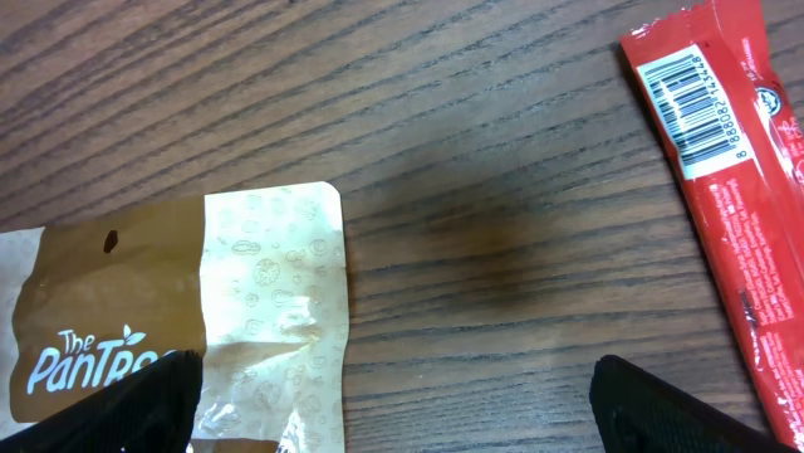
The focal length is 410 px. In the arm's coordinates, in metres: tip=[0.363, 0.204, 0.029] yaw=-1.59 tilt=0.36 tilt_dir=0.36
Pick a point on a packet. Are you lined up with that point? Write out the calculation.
Packet: pixel (205, 274)
Where the gripper would land: (413, 323)
Gap right in the image ≈ -0.071 m
Gap up in the image ≈ 0.013 m
Image right, in the arm's axes = (cos(yaw), sin(yaw)) = (cos(-1.59), sin(-1.59)) = (-0.019, -1.000)
Image up, in the arm's axes = (-sin(yaw), cos(yaw)) = (1.000, -0.019)
Move = gap right * image right + gap up * image up = -0.071 * (-0.019, -1.000) + 0.013 * (1.000, -0.019) = (0.014, 0.071) m
Goal = tip + move = (0.363, 0.204) + (0.014, 0.071) = (0.377, 0.275) m
Length of the move = sqrt(0.014^2 + 0.071^2) = 0.072 m
Lined up (within 0.02 m)? 0.072 >= 0.02, so no
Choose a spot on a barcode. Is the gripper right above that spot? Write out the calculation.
Barcode: pixel (682, 83)
Where the gripper would land: (413, 323)
Gap right in the image ≈ 0.071 m
Gap up in the image ≈ 0.070 m
Image right, in the arm's axes = (cos(yaw), sin(yaw)) = (cos(-1.59), sin(-1.59)) = (-0.019, -1.000)
Image up, in the arm's axes = (-sin(yaw), cos(yaw)) = (1.000, -0.019)
Move = gap right * image right + gap up * image up = 0.071 * (-0.019, -1.000) + 0.070 * (1.000, -0.019) = (0.069, -0.072) m
Goal = tip + move = (0.363, 0.204) + (0.069, -0.072) = (0.432, 0.132) m
Length of the move = sqrt(0.069^2 + (-0.072)^2) = 0.100 m
Lined up (within 0.02 m)? 0.100 >= 0.02, so no
